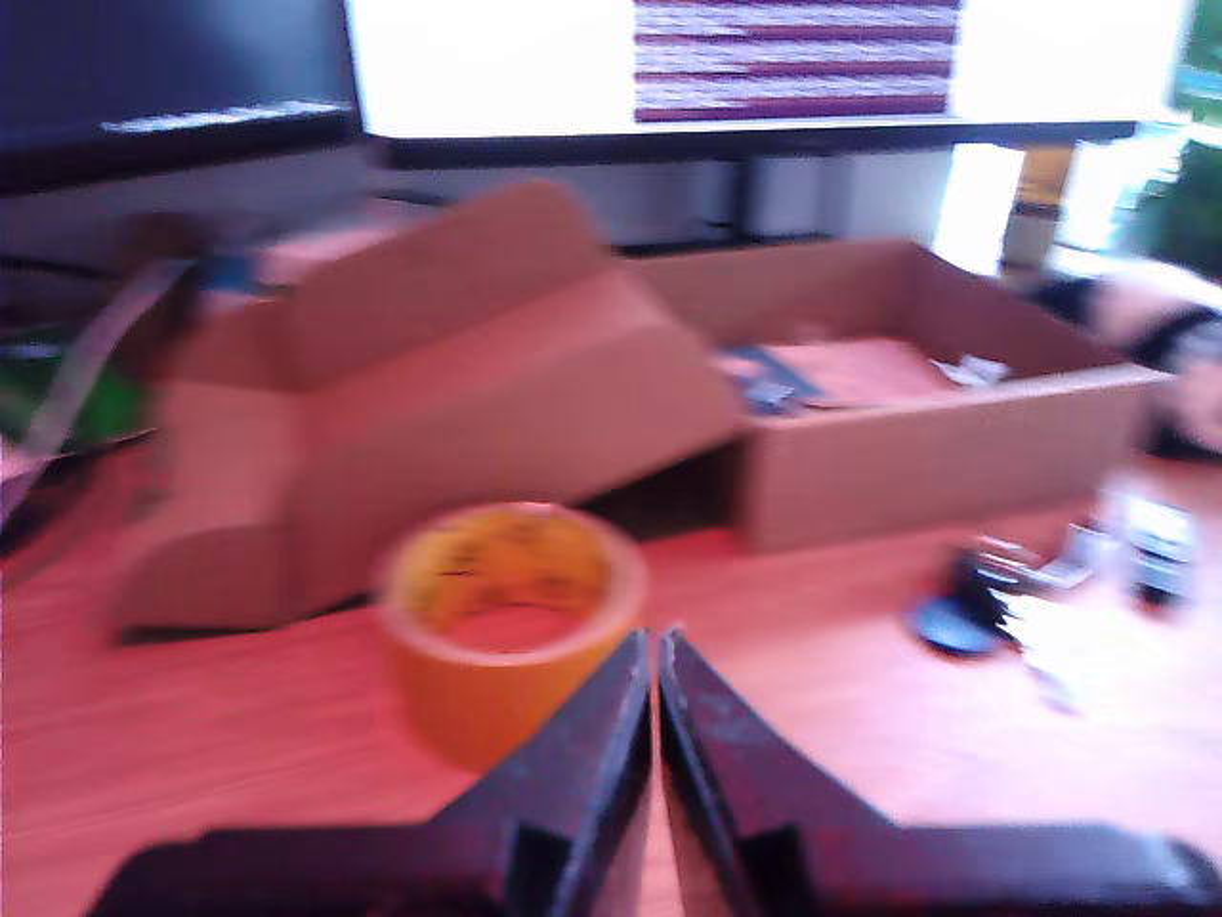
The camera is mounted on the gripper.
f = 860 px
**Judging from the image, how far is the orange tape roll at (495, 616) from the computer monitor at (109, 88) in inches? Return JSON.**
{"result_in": 12.6}

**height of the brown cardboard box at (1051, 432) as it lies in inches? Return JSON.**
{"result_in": 2.7}

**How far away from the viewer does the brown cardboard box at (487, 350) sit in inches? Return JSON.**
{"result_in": 18.0}

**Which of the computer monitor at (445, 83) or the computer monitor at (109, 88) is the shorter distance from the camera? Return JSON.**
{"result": "computer monitor at (109, 88)"}

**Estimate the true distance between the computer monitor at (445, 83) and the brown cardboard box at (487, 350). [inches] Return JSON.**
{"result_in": 7.7}

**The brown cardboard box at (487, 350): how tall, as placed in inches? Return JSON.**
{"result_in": 4.2}

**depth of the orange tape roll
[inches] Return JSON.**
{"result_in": 13.7}

